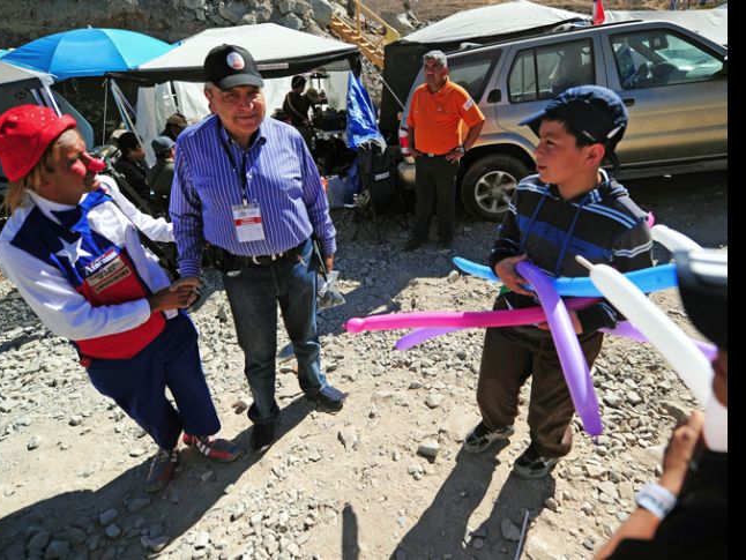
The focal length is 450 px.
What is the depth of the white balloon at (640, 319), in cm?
90.9
